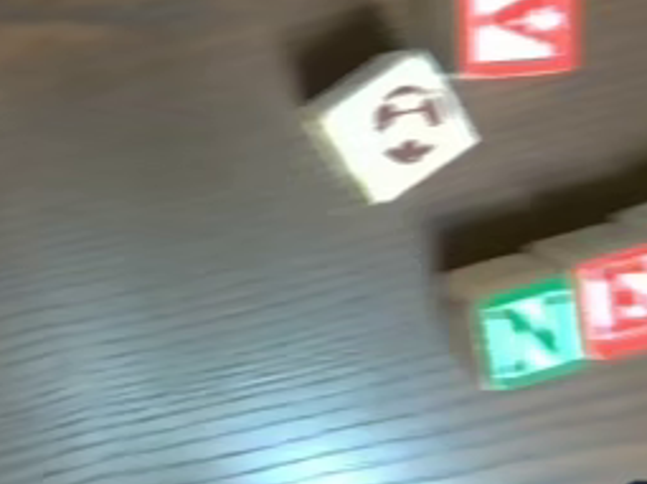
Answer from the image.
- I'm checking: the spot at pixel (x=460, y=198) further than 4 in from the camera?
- Yes
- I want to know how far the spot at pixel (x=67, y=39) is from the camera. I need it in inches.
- Around 9 in
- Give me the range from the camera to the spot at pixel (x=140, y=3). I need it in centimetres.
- Around 23 cm
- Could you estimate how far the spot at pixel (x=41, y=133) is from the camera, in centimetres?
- Around 23 cm
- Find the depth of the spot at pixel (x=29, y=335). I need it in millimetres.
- Around 242 mm
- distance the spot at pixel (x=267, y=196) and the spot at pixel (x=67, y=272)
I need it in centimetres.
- Around 6 cm
